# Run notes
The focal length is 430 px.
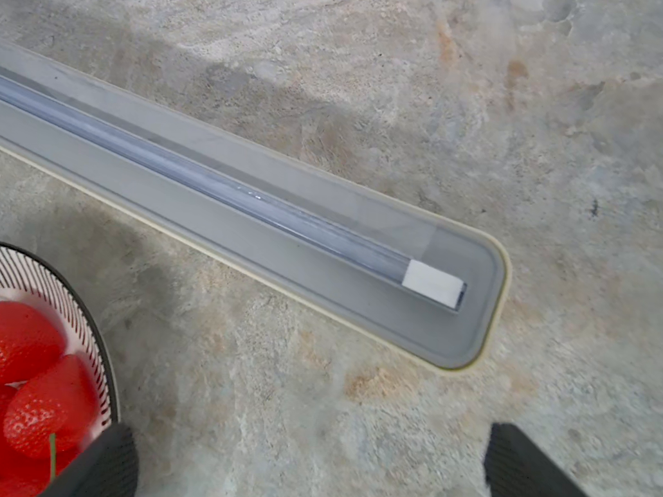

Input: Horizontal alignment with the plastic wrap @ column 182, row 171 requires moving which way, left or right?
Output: Left
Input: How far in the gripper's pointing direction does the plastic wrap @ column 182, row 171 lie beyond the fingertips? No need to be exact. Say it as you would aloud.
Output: Twelve centimetres
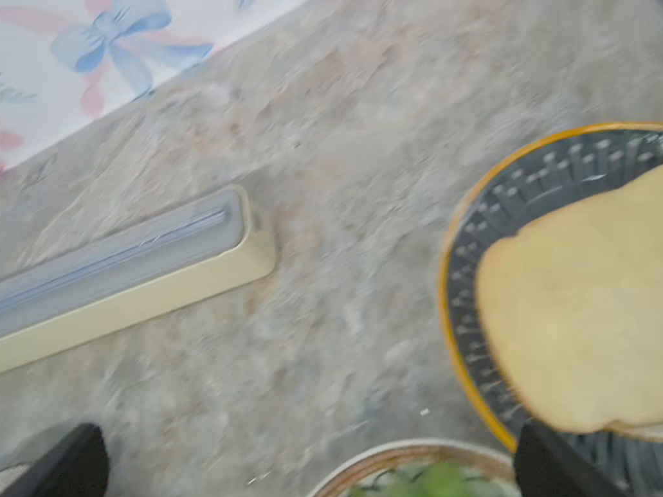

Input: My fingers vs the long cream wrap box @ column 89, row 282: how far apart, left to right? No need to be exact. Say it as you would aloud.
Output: Left by nineteen centimetres
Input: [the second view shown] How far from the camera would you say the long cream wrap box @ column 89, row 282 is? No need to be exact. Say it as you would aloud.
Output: Thirty-five centimetres
